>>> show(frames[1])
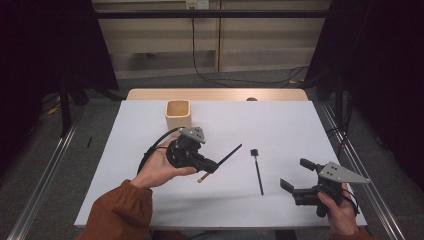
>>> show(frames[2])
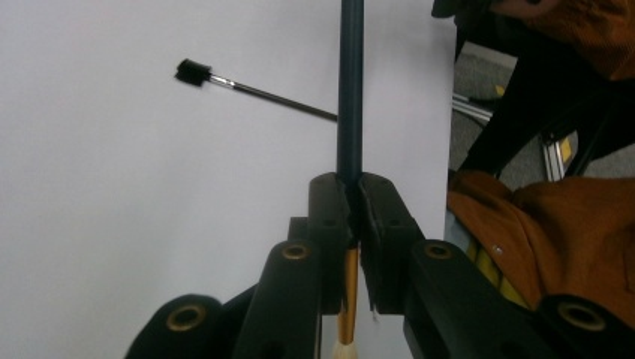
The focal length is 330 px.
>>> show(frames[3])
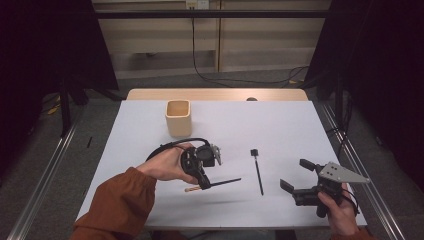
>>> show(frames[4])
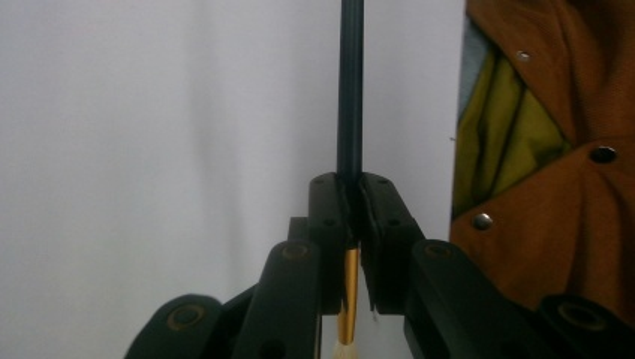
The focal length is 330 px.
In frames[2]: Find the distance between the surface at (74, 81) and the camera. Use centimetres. 24.9 centimeters.
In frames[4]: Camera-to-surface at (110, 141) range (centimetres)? 15.6 centimeters.
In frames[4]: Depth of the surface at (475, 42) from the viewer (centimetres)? 27.1 centimeters.
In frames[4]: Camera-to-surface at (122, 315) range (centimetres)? 15.8 centimeters.
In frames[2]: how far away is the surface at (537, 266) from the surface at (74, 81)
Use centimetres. 42.7 centimeters.
